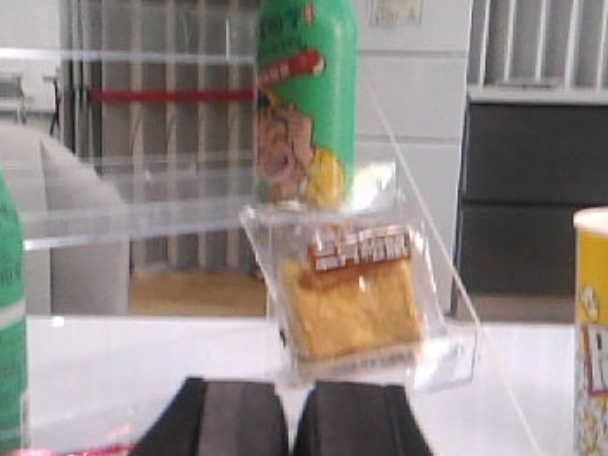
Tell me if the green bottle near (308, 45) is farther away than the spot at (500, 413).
no
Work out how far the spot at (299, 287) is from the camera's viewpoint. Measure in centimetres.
roughly 48.4 cm
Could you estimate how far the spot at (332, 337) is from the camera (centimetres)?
roughly 48.2 cm
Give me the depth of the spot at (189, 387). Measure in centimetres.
roughly 11.0 cm
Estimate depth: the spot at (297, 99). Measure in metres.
roughly 0.512 m
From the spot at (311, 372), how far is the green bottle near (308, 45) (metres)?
roughly 0.192 m
